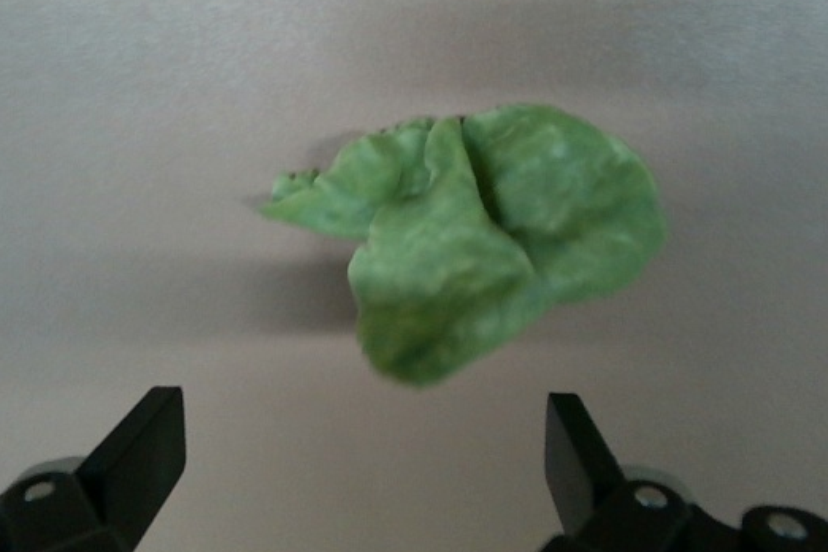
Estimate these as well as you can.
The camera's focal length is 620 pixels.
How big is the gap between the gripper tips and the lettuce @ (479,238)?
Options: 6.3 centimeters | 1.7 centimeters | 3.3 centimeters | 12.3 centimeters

6.3 centimeters

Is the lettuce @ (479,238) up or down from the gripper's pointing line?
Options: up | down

up

